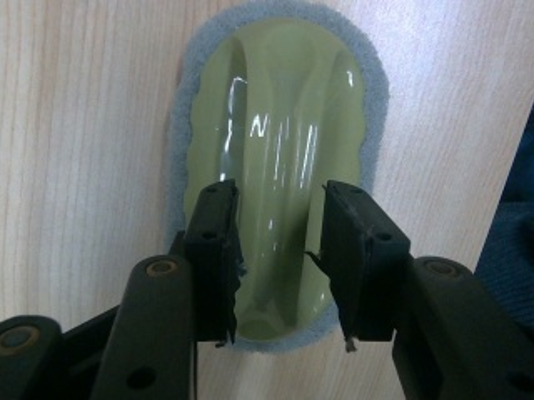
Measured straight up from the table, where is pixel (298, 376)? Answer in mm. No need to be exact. 0 millimeters
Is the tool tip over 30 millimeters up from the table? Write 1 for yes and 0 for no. 1
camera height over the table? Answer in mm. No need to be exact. 159 millimeters
